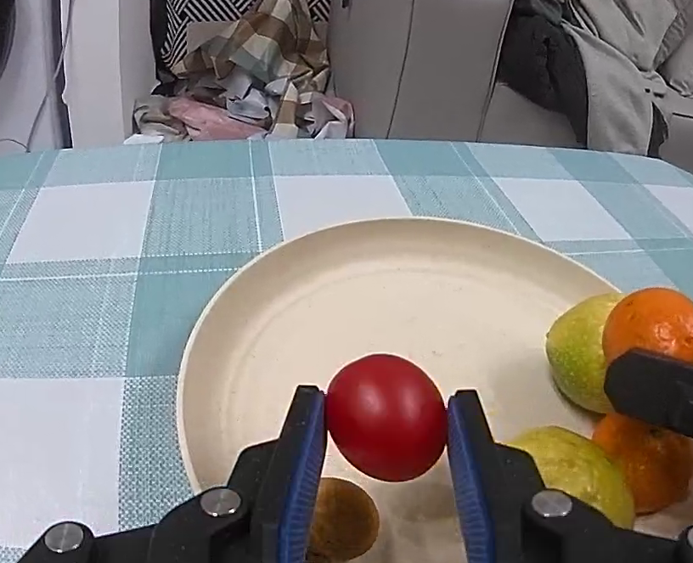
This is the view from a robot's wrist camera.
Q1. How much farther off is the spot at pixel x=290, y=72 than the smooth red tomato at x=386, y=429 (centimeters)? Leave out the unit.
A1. 121.8

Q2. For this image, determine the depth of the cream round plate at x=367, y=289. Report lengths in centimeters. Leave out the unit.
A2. 23.2

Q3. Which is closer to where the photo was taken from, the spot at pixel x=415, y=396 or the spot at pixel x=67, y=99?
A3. spot at pixel x=415, y=396

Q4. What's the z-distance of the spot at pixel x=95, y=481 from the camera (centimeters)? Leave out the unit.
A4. 15.4

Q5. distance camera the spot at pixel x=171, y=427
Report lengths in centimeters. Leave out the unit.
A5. 17.6

